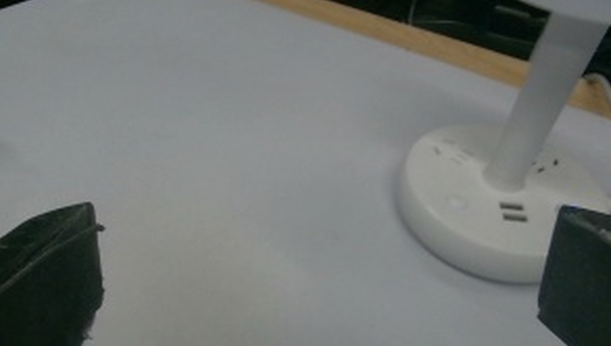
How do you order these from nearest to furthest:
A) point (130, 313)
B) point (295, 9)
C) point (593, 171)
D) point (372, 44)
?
point (130, 313) < point (593, 171) < point (372, 44) < point (295, 9)

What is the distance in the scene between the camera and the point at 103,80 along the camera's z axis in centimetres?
39.3

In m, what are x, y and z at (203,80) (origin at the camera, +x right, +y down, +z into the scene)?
(-0.092, -0.082, 0.402)

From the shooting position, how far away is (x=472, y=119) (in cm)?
38.0

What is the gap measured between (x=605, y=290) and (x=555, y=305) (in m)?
0.01

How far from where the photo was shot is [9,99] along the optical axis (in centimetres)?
36.4

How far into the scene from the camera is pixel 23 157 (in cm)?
31.2

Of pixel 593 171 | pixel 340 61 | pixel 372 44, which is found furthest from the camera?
pixel 372 44

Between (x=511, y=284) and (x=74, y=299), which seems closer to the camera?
(x=74, y=299)

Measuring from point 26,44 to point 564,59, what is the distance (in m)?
0.45

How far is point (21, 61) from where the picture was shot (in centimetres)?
41.0

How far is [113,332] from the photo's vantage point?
21.9 cm

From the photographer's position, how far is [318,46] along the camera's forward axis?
46.0 centimetres

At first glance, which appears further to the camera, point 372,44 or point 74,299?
point 372,44

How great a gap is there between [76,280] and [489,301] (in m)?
0.23

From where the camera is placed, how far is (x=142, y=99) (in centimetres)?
37.5

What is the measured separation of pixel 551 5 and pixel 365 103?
8.34 inches

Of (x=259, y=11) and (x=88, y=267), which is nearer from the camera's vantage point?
(x=88, y=267)

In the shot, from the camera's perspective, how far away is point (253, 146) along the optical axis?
33.7 centimetres

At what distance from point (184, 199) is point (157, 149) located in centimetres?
5.9

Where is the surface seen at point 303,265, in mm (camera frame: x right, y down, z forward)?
(-2, 53, 259)

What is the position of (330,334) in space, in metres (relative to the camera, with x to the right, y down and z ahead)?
(0.012, 0.082, 0.228)

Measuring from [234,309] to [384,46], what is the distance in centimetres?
32.6
